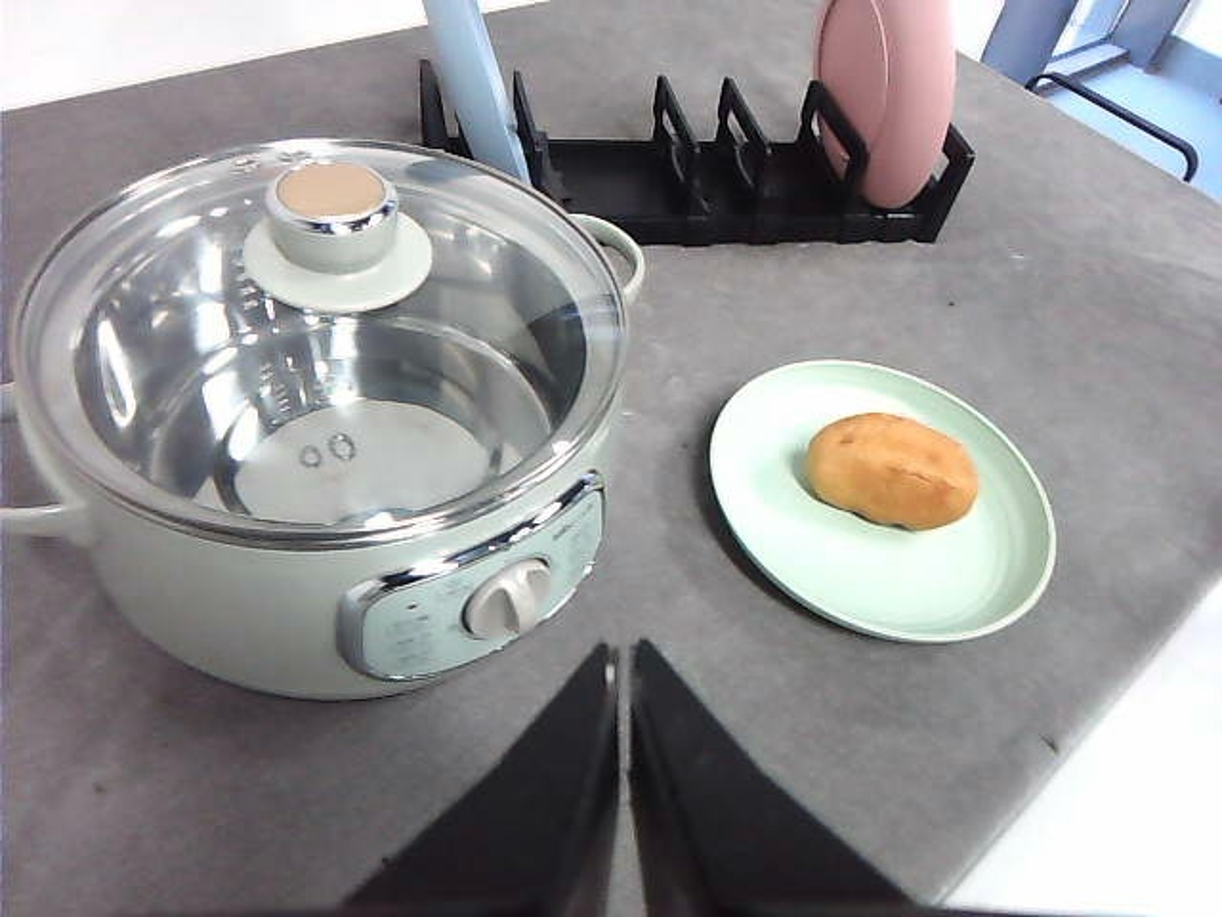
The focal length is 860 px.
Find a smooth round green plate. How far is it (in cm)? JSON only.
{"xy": [957, 581], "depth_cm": 49.4}
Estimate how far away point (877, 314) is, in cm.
65.3
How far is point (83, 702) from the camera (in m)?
0.385
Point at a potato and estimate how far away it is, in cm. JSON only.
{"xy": [888, 469], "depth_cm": 48.2}
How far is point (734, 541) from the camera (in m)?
0.497
